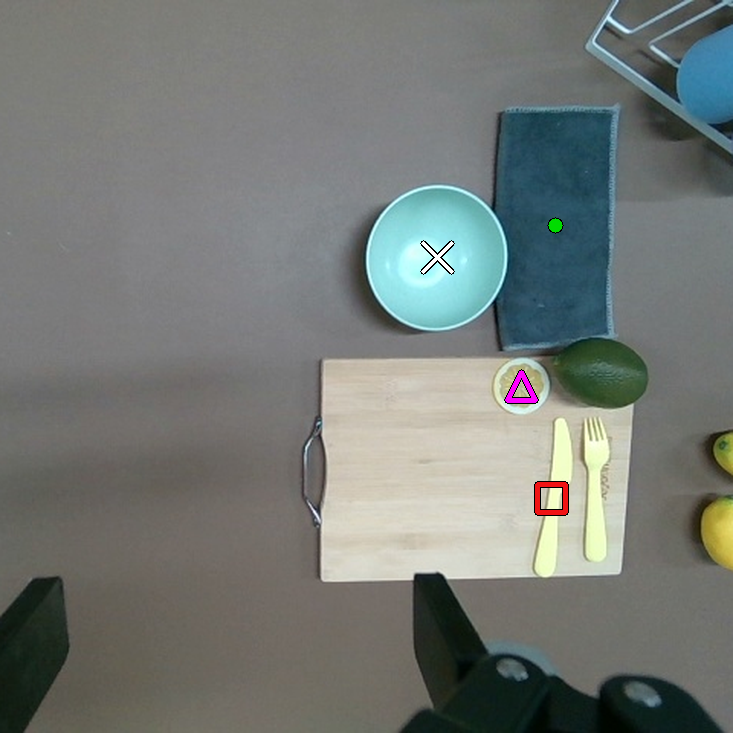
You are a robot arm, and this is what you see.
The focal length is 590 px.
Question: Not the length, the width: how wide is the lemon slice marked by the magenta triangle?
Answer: 5.7 centimetres

